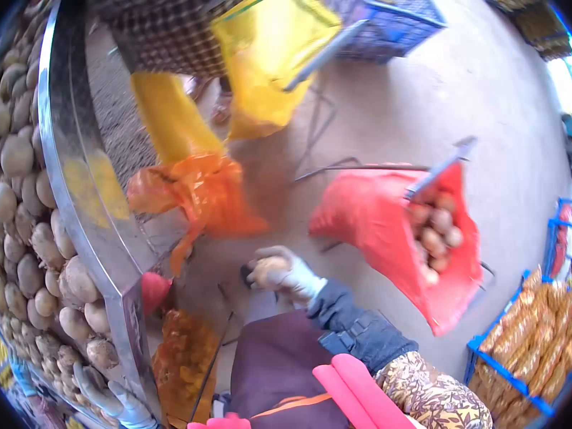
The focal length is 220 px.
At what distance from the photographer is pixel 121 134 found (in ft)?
2.69

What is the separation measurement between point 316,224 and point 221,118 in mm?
631

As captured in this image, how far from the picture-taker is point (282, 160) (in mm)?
931

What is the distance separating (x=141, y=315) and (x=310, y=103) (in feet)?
3.08

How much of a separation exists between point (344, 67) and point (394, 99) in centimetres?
35.7

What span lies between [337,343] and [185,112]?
2.250 ft

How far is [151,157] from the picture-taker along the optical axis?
34.49 inches

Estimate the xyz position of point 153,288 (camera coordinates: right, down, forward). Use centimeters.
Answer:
(-62.0, 34.5, 84.6)

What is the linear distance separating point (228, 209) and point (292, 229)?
1.384 feet

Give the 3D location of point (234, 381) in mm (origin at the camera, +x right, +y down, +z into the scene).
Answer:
(-143, 470, 473)

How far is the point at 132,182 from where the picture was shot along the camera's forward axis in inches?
20.98

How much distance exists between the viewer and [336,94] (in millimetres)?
890

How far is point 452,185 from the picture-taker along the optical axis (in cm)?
41.7

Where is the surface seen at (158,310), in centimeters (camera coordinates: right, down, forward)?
(-73.4, 55.7, 102.2)

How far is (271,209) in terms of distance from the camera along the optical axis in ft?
3.21

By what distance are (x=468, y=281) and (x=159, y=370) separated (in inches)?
39.10

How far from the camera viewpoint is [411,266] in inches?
13.16

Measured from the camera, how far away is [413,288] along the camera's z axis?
0.35m
